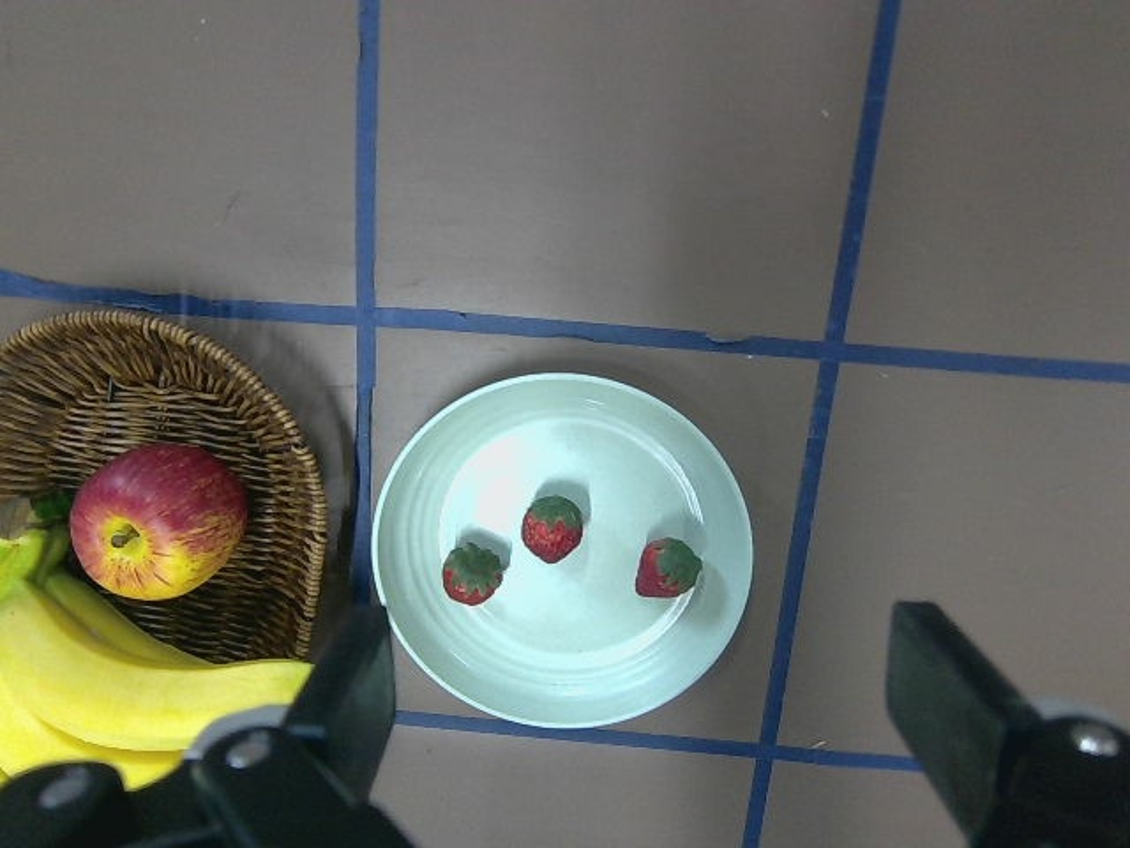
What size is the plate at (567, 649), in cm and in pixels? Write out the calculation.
Physical size ≈ 19.7 cm
Edge pixels: (373, 550), (753, 550)
Size in pixels = 753 - 373 = 380 px
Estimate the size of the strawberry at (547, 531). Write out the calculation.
Physical size ≈ 3.2 cm
Edge pixels: (530, 549), (575, 504)
Size in pixels = √((575 - 530)² + (549 - 504)²) = 64 px
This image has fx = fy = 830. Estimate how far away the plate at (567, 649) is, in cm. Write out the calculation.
Depth = focal length · physical size / size in pixels = 830 · 19.7 / 380 = 43.0 cm
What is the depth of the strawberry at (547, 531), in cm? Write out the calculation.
Depth = focal length · physical size / size in pixels = 830 · 3.2 / 64 = 41.5 cm
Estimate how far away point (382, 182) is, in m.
0.407
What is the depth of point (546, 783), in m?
0.493
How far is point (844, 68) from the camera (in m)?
0.382
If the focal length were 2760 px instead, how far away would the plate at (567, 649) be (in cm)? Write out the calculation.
Depth = focal length · physical size / size in pixels = 2760 · 19.7 / 380 = 143.1 cm
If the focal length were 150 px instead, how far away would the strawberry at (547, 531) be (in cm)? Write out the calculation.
Depth = focal length · physical size / size in pixels = 150 · 3.2 / 64 = 7.5 cm
